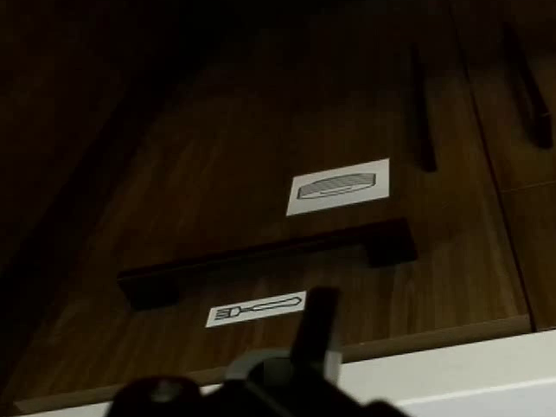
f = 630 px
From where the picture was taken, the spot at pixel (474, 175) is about 51.3 cm away.
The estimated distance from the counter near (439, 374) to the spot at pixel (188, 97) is 58.8 cm.
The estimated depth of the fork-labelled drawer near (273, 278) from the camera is 47.7 cm.
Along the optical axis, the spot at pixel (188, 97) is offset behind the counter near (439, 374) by 49.6 cm.
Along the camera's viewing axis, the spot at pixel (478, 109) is 60.6 cm out.
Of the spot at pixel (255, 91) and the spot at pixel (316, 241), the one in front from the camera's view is the spot at pixel (316, 241).
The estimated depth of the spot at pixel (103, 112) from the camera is 75.0 cm.
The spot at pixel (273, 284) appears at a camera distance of 47.2 cm.
